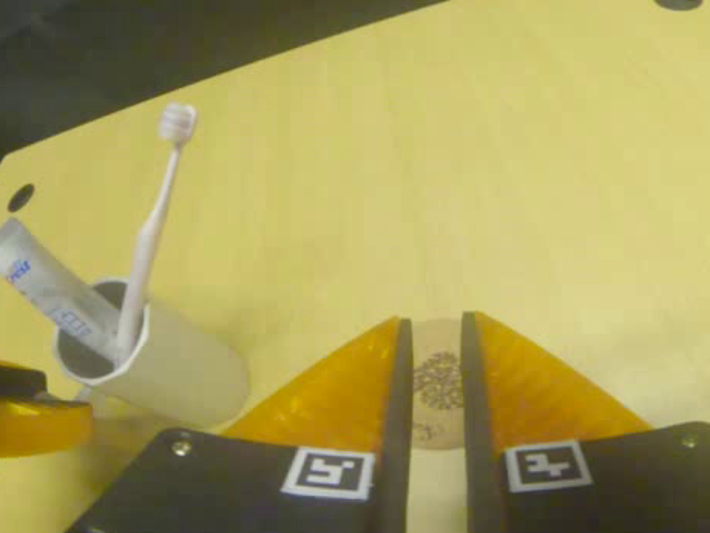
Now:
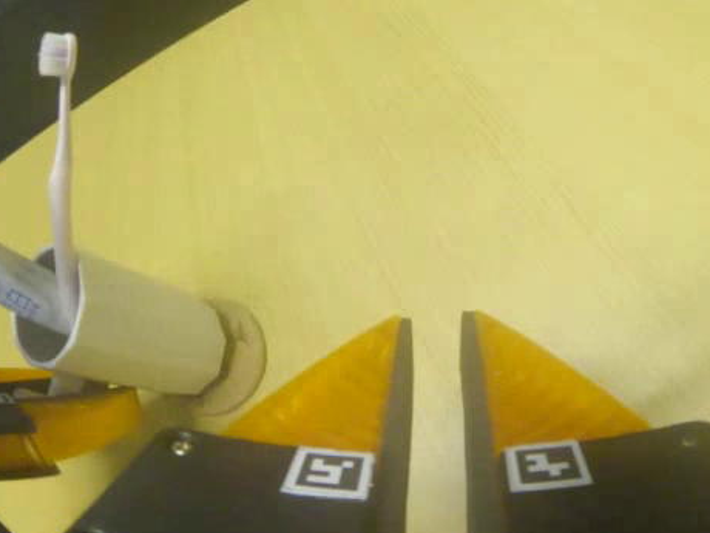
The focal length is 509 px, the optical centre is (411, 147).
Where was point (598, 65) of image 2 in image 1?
out of view
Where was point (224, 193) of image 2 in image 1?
[396, 183]
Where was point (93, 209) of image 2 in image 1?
[235, 167]
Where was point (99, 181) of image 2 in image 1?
[248, 140]
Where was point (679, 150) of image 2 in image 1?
out of view
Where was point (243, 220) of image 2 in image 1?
[413, 214]
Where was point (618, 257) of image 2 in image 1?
out of view
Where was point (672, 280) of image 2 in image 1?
out of view
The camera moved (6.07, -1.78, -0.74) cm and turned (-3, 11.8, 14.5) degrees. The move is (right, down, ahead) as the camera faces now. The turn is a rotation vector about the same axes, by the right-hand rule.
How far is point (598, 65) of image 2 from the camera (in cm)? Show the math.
In image 1: out of view, so can't triangulate
Estimated depth ~ 33.2 cm
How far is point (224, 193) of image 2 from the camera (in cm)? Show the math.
In image 1: (396, 183)
Lens distortion: too large to triangulate
Estimated depth ~ 35.9 cm
